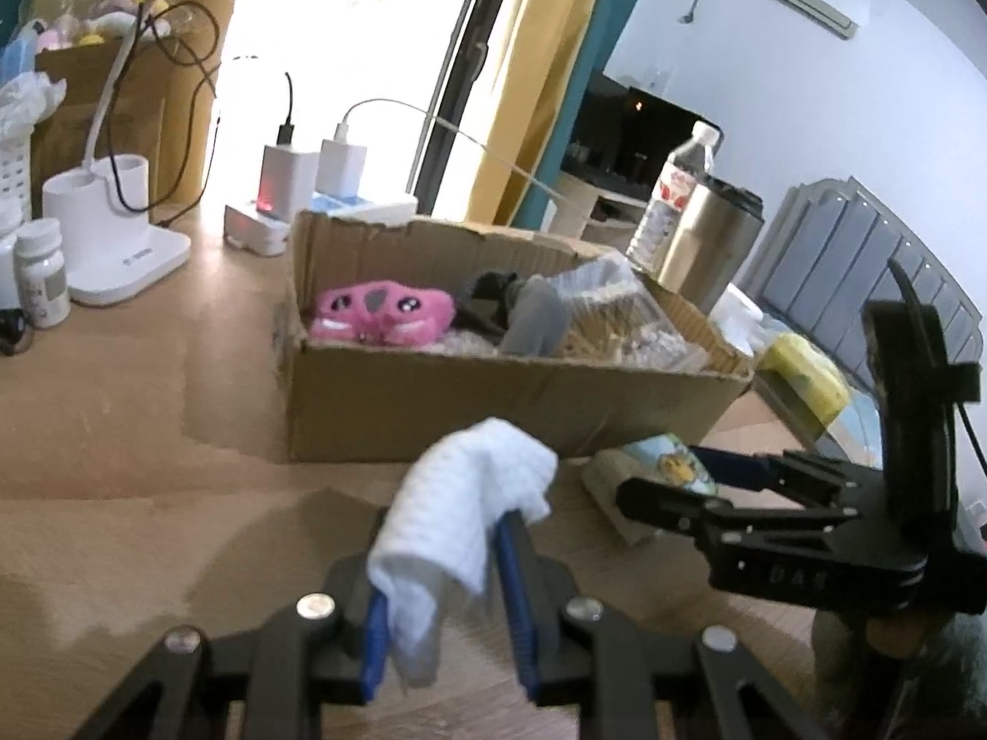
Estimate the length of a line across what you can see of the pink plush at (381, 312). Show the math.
Real size ≈ 7.2 cm
Edge pixels: (315, 308), (453, 318)
Size in the image = √((453 − 315)² + (318 − 308)²) = 138 px
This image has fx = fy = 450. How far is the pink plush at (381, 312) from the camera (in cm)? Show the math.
Distance = focal length × real size / size in the image = 450 × 7.2 / 138 = 23.5 cm
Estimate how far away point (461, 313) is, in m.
0.242
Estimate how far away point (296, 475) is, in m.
0.180
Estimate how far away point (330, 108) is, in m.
1.055
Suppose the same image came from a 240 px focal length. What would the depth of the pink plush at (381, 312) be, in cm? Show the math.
Distance = focal length × real size / size in the image = 240 × 7.2 / 138 = 12.5 cm
